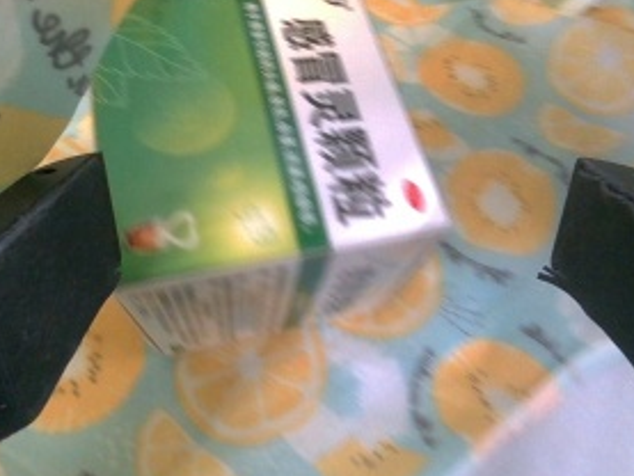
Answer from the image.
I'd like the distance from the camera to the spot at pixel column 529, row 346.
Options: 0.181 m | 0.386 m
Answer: 0.181 m
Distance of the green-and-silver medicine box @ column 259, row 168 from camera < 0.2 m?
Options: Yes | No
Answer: Yes
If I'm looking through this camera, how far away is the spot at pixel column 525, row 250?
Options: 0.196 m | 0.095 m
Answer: 0.196 m
